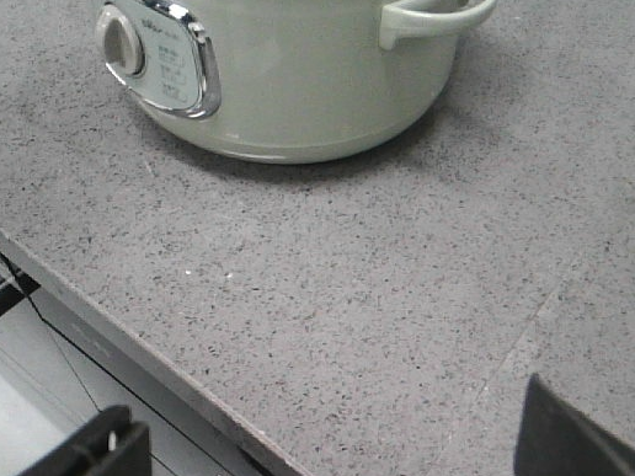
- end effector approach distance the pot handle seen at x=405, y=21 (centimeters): 24.1
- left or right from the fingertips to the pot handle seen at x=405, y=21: right
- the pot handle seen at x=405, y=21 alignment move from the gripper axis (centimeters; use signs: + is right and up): [4.0, 8.5]
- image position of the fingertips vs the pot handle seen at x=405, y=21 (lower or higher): lower
